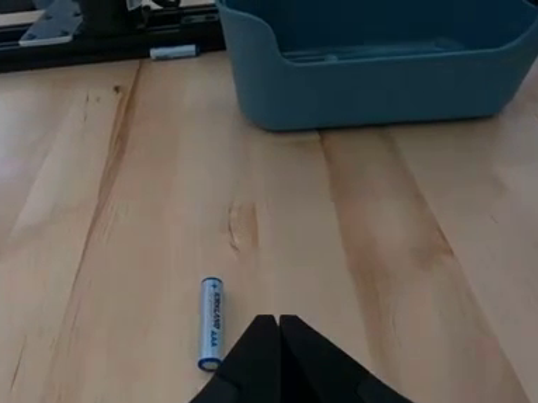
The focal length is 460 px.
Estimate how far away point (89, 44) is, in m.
0.41
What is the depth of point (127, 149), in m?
0.31
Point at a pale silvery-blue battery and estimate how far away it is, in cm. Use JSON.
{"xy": [211, 285], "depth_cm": 20.4}
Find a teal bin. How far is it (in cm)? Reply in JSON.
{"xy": [346, 62], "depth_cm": 26.2}
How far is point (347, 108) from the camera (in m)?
0.29
